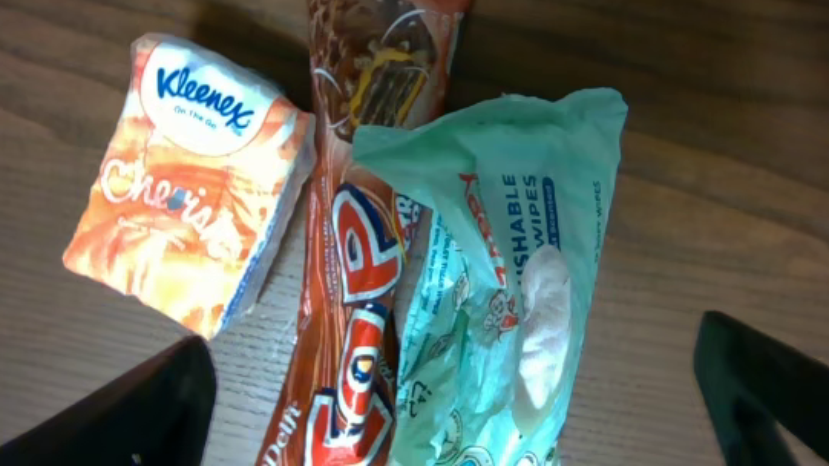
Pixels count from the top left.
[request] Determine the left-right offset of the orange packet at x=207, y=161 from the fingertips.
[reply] left 63 mm
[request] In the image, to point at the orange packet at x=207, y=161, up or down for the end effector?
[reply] up
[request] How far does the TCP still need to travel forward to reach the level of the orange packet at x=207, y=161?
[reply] 52 mm
